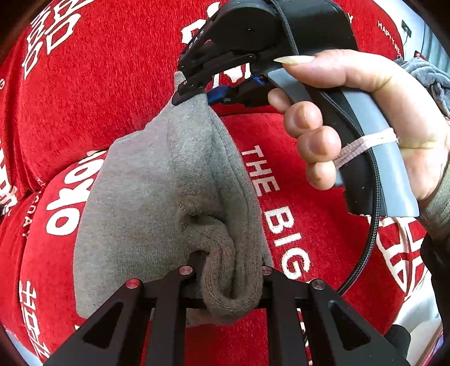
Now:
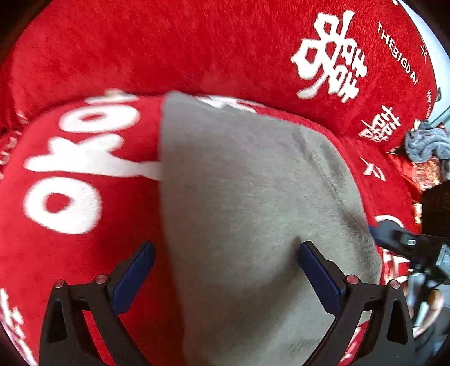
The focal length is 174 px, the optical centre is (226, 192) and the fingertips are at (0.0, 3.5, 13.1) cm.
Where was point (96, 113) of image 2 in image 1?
[82, 168]
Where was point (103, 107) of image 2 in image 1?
[86, 163]
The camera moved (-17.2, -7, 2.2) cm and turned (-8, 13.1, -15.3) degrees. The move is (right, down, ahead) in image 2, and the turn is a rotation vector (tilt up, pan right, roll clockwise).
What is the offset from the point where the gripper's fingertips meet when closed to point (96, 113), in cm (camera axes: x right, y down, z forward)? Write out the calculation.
Match in image 1: (82, 168)
Lens distortion: too large to triangulate
Depth by eye ~ 18.1 cm
Right of the camera ~ -19.2 cm
Down from the camera ~ -11.6 cm
Offset = (right, down, depth) - fingertips = (-19.2, -11.6, 18.1) - (0.0, 3.5, 13.1) = (-19.2, -15.1, 5.0) cm
If I closed now, would that point be between the fingertips? no
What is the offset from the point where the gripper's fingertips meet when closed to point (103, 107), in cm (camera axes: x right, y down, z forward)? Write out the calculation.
Match in image 1: (86, 163)
Lens distortion: too large to triangulate
Depth by eye ~ 18.9 cm
Right of the camera ~ -18.6 cm
Down from the camera ~ -12.8 cm
Offset = (right, down, depth) - fingertips = (-18.6, -12.8, 18.9) - (0.0, 3.5, 13.1) = (-18.6, -16.3, 5.8) cm
If I closed now, would that point be between the fingertips? no
